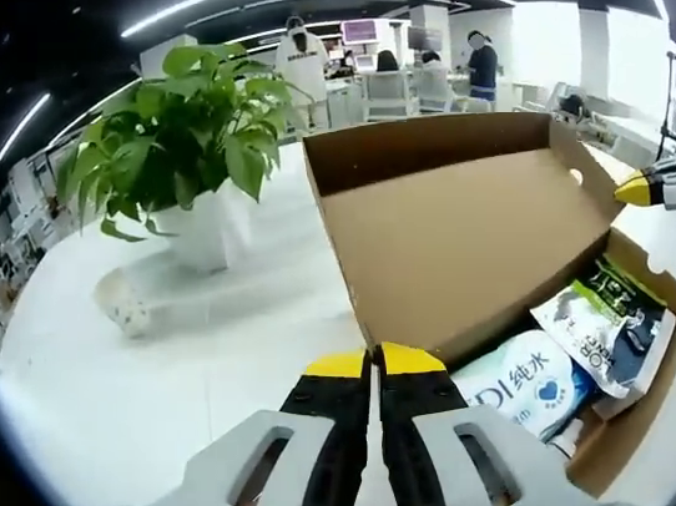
- Would you say pixel column 262, row 349 lies more than 70 cm from where the camera is?
- No.
- From the camera, how far is pixel column 389, row 224? Answer in centimeters. Tell me briefly.
- Relative to the camera, pixel column 389, row 224 sits at a depth of 20.9 cm.
- Estimate how far from the lens pixel column 457, row 391 is. Answer in centimeters. Tell me briefly.
- The range from the camera to pixel column 457, row 391 is 7.0 cm.
- the depth at pixel column 454, row 261? Answer in centimeters. Tell me briefly.
- The range from the camera to pixel column 454, row 261 is 18.8 cm.
- I want the depth gap: how far behind pixel column 379, row 289 is pixel column 243, row 312? Answer in centimeters. Tell me briefly.
- The extra depth of pixel column 243, row 312 over pixel column 379, row 289 is 12.7 cm.
- If you measured straight from pixel column 454, row 261 to pixel column 389, row 224 with a ruler, what would you get? Answer in centimeters. Tell me briefly.
- The distance separating pixel column 454, row 261 and pixel column 389, row 224 is roughly 5.9 cm.
